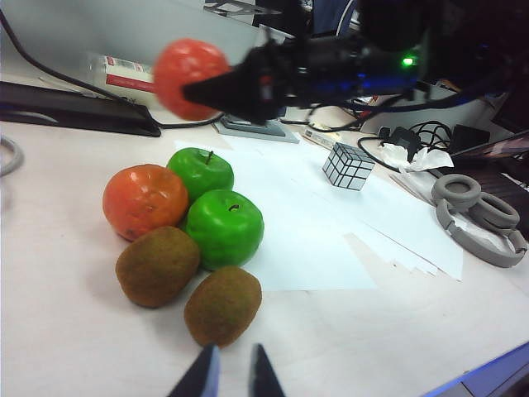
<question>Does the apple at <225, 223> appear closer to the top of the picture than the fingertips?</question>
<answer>Yes</answer>
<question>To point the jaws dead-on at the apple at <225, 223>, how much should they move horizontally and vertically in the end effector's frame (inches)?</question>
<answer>Left: 1.4 in; down: 4.2 in</answer>
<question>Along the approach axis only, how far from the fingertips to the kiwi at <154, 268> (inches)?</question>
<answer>6.6 in</answer>
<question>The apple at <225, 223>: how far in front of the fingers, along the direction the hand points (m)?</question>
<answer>0.224 m</answer>
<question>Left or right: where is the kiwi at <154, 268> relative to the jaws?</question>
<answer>Left</answer>
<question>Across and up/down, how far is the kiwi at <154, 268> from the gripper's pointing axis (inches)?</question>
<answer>Left: 3.3 in; down: 4.4 in</answer>
